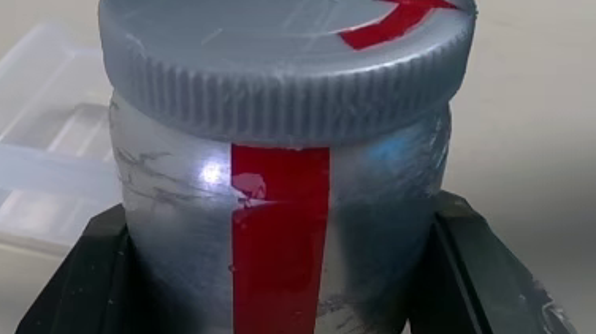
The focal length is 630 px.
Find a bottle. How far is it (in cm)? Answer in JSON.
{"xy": [282, 231], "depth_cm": 7.9}
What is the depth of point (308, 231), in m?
0.08
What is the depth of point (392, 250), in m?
0.09
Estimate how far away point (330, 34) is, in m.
0.07
